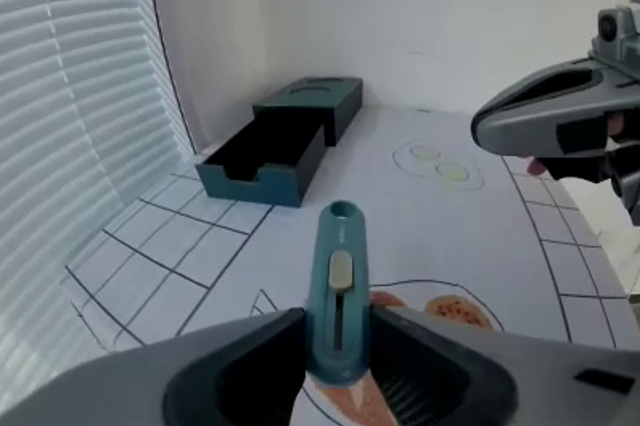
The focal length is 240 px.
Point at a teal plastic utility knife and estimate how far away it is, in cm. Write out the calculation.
Position in the image: (340, 285)
Edge pixels: (309, 293), (369, 293)
Size in pixels = 369 − 309 = 60 px
True size ≈ 2.7 cm
Depth = focal length × true size / size in pixels = 240 × 2.7 / 60 = 10.8 cm
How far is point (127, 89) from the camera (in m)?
0.289
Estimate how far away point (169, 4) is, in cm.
28.2
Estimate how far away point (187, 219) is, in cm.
26.0
